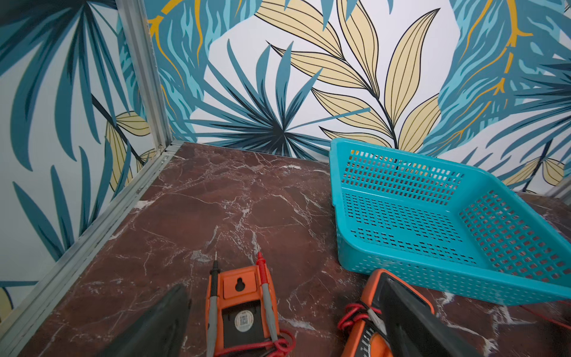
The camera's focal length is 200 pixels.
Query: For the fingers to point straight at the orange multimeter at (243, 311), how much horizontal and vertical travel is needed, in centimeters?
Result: 4.8 left, 14.2 down
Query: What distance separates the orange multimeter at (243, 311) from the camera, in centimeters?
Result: 22.8
